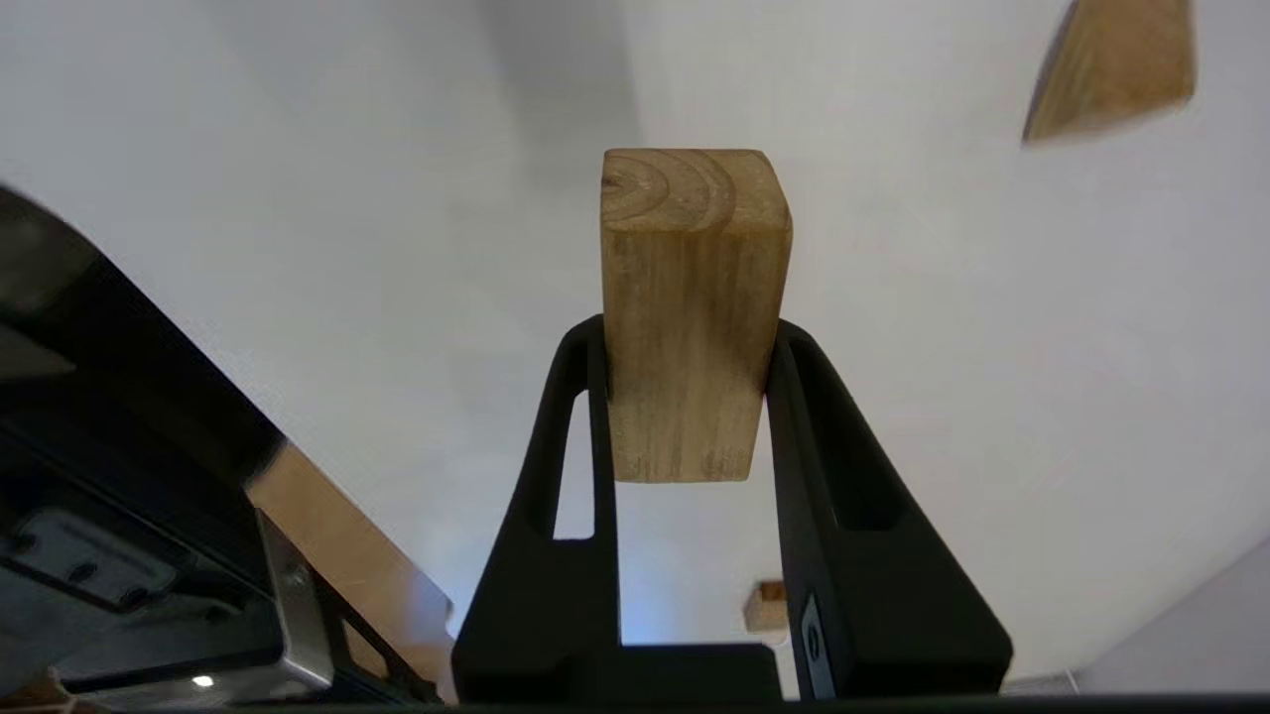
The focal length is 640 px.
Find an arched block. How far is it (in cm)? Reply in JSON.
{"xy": [689, 306], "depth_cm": 10.0}
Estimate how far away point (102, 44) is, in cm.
15.0
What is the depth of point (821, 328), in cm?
24.9
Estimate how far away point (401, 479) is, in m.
0.30
